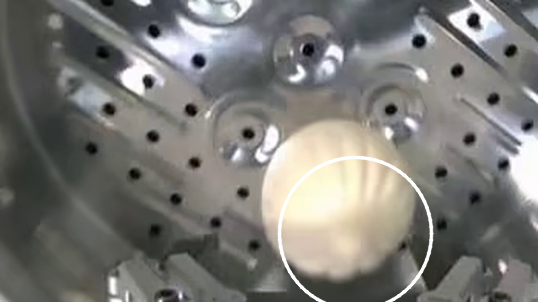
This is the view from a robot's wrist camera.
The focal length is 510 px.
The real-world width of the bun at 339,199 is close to 0.070 meters.
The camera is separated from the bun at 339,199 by 0.228 meters.
